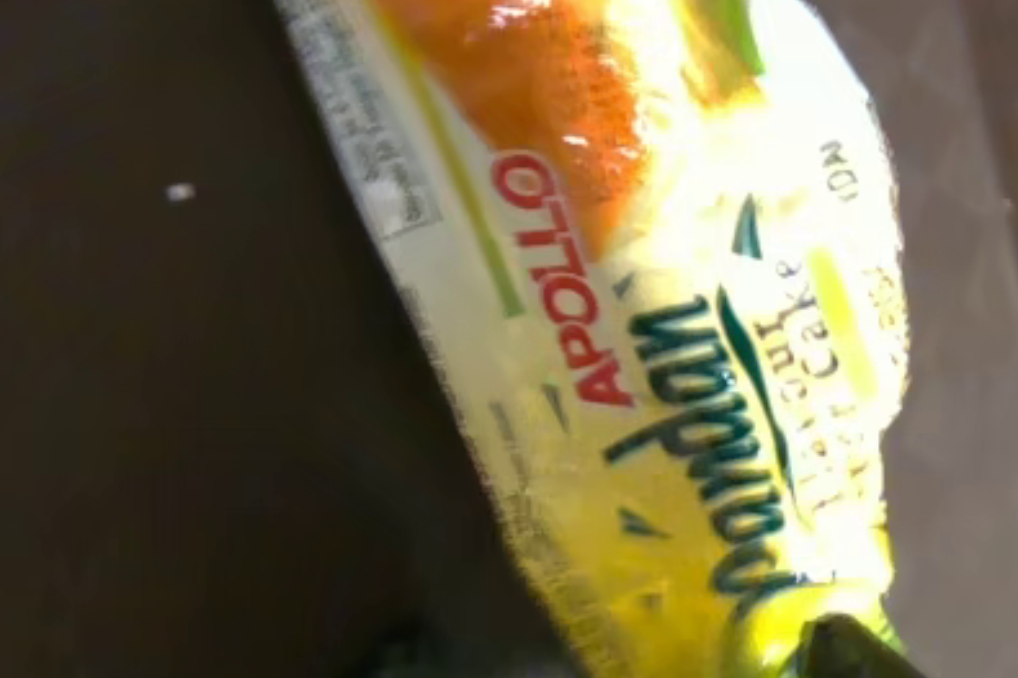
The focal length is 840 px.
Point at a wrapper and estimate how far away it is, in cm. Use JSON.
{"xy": [596, 106], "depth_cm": 8.2}
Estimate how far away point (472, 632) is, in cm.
9.9
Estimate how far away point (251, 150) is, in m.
0.089
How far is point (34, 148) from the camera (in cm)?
8.2
